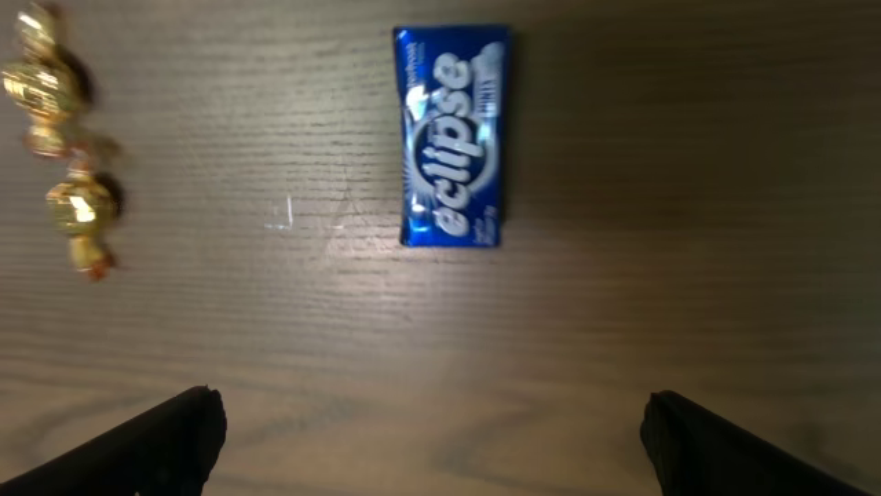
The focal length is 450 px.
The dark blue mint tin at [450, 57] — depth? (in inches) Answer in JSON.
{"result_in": 5.7}
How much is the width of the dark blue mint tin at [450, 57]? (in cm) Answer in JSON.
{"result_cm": 3.3}
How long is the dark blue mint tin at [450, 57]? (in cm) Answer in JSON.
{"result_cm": 7.4}
